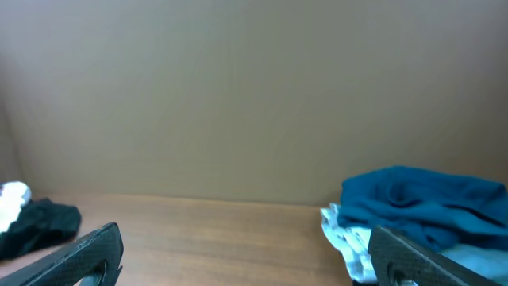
Prompt: The blue garment at <447, 207> left of the gripper? Reply YES or NO.
Response: NO

Prompt: Is the white cloth at <486, 261> leftwards compared to the claw? Reply YES or NO.
Response: NO

Prompt: How far must the jaws travel forward to reach the level of the white cloth at <486, 261>? No need to be exact.
Response: 168mm

Prompt: What forward advance puts the fingertips level with the blue garment at <447, 207>? No need to be exact.
Response: 239mm

Prompt: wrist cam: the white cloth at <486, 261> above or below the jaws' center line, how far
No need to be exact.
Response: down by 207mm

